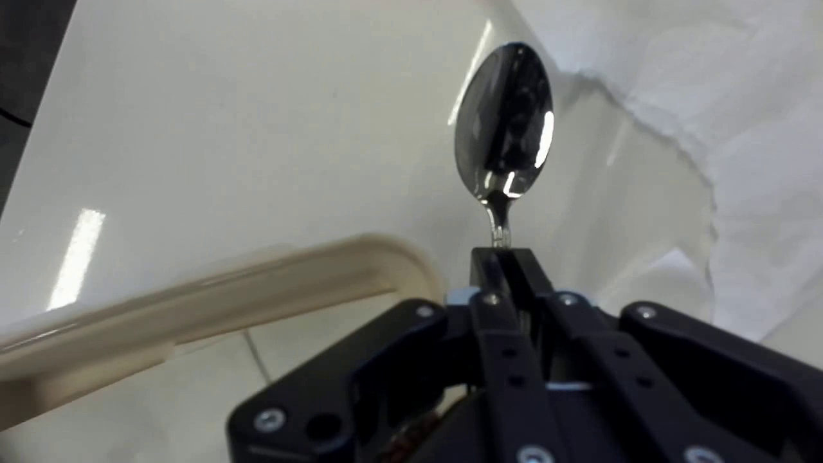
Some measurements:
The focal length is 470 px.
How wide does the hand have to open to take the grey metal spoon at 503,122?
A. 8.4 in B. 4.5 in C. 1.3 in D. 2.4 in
C
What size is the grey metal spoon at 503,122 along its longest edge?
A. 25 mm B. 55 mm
B
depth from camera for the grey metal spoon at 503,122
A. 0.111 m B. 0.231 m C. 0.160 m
C
